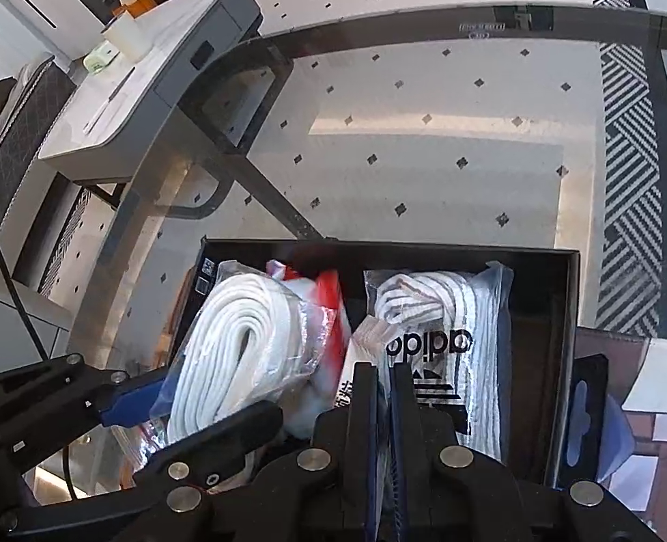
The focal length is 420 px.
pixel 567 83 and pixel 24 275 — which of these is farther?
pixel 24 275

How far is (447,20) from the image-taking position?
0.328m

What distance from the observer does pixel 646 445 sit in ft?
0.467

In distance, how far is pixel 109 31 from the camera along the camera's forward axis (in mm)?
760

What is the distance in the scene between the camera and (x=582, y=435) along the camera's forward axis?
0.120 m

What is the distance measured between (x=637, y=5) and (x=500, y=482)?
123.6cm

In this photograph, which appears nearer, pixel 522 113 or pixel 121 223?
pixel 522 113

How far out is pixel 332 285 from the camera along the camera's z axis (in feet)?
0.574

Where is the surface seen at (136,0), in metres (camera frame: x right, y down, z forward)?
(-1.145, -1.485, 1.787)

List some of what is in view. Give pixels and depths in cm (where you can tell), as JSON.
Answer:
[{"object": "red-and-white bag", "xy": [322, 300], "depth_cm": 16.8}, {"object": "box", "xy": [558, 320]}, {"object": "glass table", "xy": [428, 129]}]

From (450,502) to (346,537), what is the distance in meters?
0.020

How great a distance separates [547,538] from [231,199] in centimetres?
42.8

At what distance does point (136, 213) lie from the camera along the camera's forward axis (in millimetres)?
428

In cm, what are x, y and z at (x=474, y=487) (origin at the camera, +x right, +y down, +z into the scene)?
(2.5, 4.0, 6.6)

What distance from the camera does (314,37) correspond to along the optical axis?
407mm

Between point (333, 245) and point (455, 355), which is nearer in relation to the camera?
point (455, 355)

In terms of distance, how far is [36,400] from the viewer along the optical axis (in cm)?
13.6

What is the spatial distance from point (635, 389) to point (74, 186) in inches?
76.23
